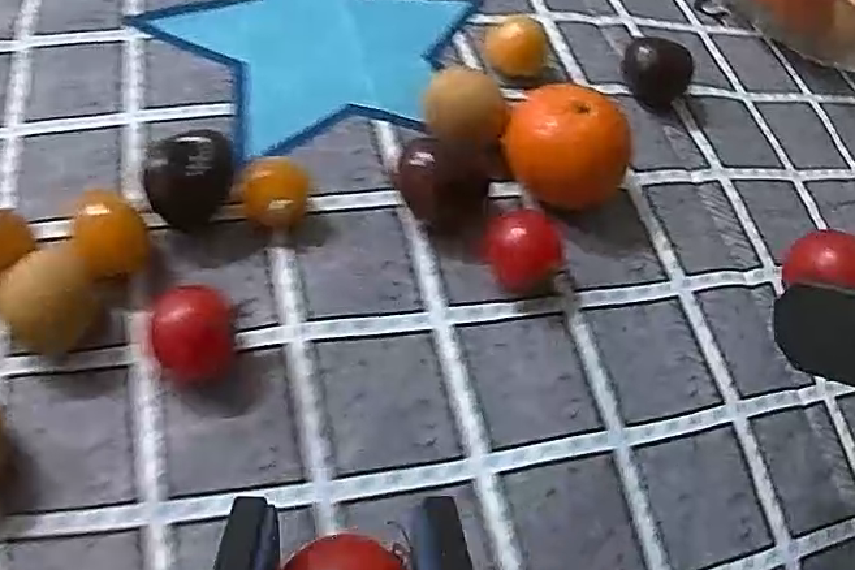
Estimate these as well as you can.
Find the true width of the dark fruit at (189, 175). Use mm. Maybe 24mm.
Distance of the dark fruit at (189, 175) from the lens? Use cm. I'd say 20.6cm.
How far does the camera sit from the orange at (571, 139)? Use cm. It's roughly 21.9cm from the lens.
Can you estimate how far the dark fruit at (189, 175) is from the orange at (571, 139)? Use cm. I get 10.7cm.
